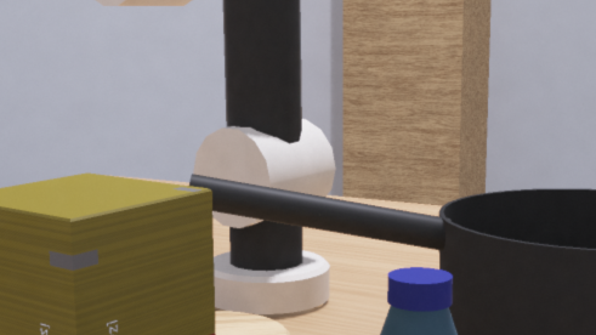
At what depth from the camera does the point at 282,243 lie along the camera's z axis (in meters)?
0.813

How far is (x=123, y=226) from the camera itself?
12.06 inches

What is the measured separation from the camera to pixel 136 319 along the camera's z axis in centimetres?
31.5

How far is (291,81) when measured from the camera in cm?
80.1

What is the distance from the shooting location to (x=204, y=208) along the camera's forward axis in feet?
1.107

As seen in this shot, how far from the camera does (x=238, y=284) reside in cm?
79.6

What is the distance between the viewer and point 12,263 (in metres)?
0.309

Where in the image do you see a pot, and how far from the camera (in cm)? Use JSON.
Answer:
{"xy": [575, 307], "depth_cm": 55.4}
